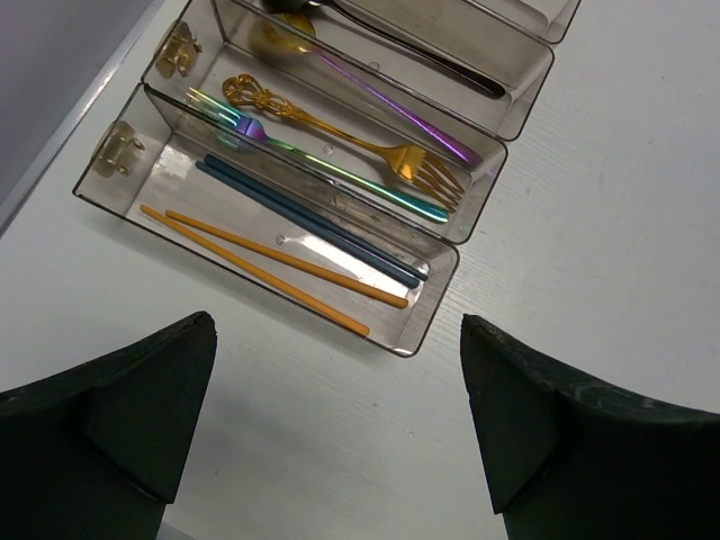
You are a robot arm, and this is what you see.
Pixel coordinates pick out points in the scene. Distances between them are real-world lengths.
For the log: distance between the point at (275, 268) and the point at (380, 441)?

14.9 cm.

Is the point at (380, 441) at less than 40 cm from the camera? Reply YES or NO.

YES.

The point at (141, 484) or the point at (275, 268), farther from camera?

The point at (275, 268).

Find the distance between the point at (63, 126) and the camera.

33.4 cm.

